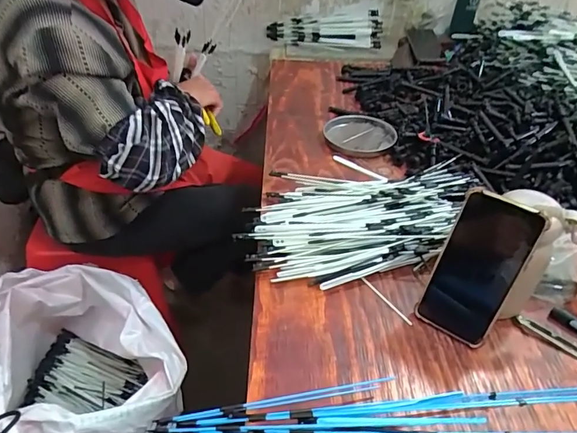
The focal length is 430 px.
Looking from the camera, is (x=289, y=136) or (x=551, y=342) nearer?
(x=551, y=342)

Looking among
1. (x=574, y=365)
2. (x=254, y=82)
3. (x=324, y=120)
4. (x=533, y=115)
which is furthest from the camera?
(x=254, y=82)

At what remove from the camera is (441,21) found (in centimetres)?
134.3

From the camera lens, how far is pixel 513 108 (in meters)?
0.778

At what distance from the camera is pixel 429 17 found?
52.83 inches

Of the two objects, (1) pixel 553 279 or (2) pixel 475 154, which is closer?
(1) pixel 553 279

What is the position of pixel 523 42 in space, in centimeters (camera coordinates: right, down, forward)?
(56.5, -42.0, 108.9)

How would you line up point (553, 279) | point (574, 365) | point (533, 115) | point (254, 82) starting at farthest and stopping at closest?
point (254, 82) → point (533, 115) → point (553, 279) → point (574, 365)

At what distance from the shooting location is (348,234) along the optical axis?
572 millimetres

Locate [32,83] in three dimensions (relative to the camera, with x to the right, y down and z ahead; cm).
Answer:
(-36.3, -18.9, 59.4)

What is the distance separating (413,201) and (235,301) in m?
0.728

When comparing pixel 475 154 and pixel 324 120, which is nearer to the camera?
pixel 475 154

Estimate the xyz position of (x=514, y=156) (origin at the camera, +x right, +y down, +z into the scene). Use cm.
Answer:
(36.1, -9.7, 72.1)

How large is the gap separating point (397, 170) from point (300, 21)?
0.701 m

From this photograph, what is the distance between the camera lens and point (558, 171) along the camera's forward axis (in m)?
0.705

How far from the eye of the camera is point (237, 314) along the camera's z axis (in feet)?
4.101

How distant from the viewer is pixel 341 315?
20.34 inches

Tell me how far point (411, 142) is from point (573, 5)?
0.946 metres

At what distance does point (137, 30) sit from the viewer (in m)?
0.803

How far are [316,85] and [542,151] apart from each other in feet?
1.575

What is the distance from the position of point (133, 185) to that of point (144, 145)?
7.4cm

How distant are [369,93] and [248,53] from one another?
1.698 ft

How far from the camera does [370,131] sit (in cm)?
84.9
